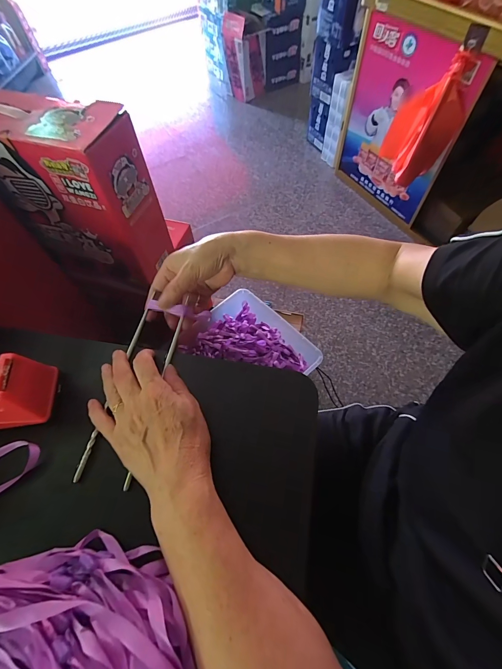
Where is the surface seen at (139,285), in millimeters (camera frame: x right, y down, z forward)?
(-222, -97, 601)

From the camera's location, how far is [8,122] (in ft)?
1.311

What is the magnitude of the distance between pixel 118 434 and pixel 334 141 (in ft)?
6.413

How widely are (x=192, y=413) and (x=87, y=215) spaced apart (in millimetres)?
371

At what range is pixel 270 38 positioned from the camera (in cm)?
211.8

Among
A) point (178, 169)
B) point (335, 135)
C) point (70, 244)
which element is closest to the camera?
point (70, 244)

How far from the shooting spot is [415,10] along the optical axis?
1.067m

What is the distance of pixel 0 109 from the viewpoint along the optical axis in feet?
1.362

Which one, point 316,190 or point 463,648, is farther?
point 316,190

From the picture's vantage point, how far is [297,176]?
1846 millimetres

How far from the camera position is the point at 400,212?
1507mm

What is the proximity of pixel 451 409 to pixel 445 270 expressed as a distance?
5.05 inches

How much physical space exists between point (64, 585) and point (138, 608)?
62mm

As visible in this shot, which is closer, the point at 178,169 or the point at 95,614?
the point at 95,614

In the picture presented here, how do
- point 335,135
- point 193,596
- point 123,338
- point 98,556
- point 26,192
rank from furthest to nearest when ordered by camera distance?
point 335,135 > point 123,338 > point 26,192 > point 98,556 > point 193,596

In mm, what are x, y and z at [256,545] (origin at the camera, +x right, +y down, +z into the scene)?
(7, 278, 397)

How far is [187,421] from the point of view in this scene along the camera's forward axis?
0.901 feet

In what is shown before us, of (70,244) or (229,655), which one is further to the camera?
(70,244)

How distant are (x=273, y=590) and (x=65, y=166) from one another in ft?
1.678

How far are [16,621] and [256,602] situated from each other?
0.527 feet

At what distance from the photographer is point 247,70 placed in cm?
220.0

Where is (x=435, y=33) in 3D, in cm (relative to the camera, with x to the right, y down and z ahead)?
(64.1, -104.3, 104.3)

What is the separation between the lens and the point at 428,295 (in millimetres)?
304
